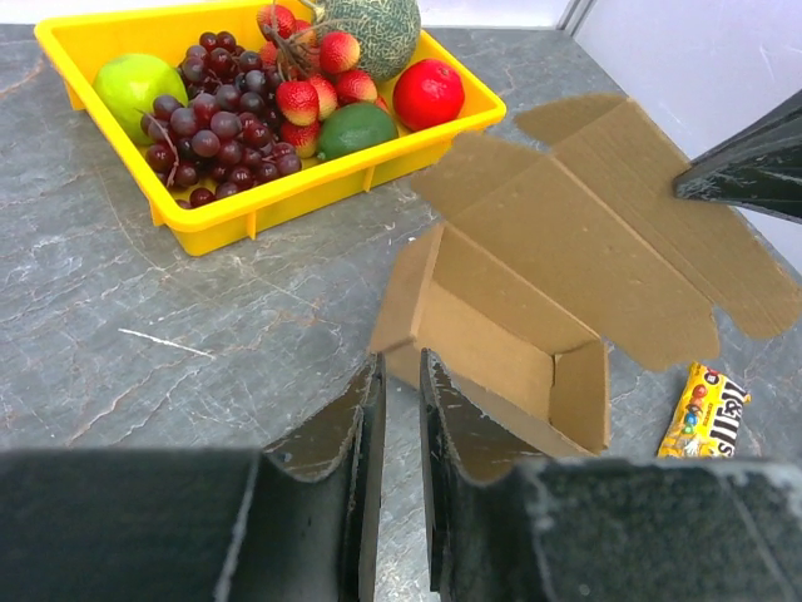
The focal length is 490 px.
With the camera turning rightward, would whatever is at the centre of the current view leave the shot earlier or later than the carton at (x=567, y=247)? earlier
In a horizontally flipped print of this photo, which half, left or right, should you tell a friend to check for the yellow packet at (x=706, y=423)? left
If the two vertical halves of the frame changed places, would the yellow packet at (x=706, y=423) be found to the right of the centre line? no
